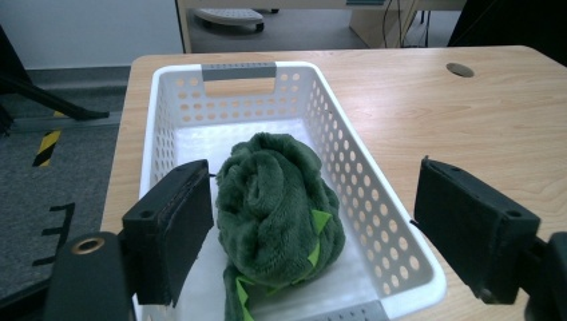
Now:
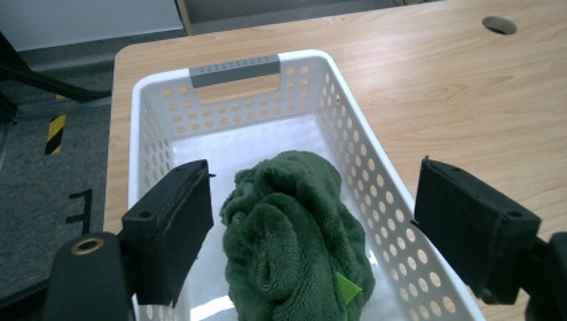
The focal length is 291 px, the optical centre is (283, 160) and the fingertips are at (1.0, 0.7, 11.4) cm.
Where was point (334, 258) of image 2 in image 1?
[312, 201]
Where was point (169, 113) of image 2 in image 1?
[178, 101]
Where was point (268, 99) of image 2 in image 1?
[263, 100]
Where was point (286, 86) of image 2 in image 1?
[280, 90]
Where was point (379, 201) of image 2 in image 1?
[358, 187]
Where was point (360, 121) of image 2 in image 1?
[343, 119]
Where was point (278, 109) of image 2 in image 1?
[271, 110]
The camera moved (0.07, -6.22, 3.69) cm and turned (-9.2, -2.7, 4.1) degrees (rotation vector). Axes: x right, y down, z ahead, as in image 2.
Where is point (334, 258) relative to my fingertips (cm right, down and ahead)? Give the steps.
Same point in image 1: (312, 201)
Lens distortion: small
With the camera's turn undone = (312, 201) rotated by (9.2, 2.7, -4.1) degrees = (327, 151)
Disparity in y = 151 - 258 = -107 px
Pixels from centre = 151 - 160 = -9 px
Depth = (focal length * move down - pixels from centre * move ahead) / disparity = (291 * (-6.22) - (-9) * 3.69) / (-107) = (-1810.02 - (-33.21)) / (-107) = -1776.81 / (-107) = 16.6 cm
Right of the camera = (x - centre x) * depth / focal length = (334 - 283) * 16.6 / 291 = 2.9 cm
Down from the camera = (y - centre y) * depth / focal length = (258 - 160) * 16.6 / 291 = 5.6 cm
Offset = (right, down, depth) - fingertips = (2.9, 5.6, 16.6) - (1.0, 0.7, 11.4) = (1.9, 4.9, 5.2) cm
Between the fingers? no
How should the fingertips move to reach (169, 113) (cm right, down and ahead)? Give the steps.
Same point in image 1: (178, 101)
Lens distortion: small
With the camera's turn undone = (178, 101) rotated by (9.2, 2.7, -4.1) degrees = (183, 59)
Disparity in y = 59 - 113 = -54 px
Pixels from centre = 59 - 160 = -101 px
Depth = (focal length * move down - pixels from centre * move ahead) / disparity = (291 * (-6.22) - (-101) * 3.69) / (-54) = (-1810.02 - (-372.69)) / (-54) = -1437.33 / (-54) = 26.6 cm
Right of the camera: about -10.6 cm
Down from the camera: about -4.4 cm
Offset = (right, down, depth) - fingertips = (-10.6, -4.4, 26.6) - (1.0, 0.7, 11.4) = (-11.6, -5.1, 15.2) cm
Between the fingers? no
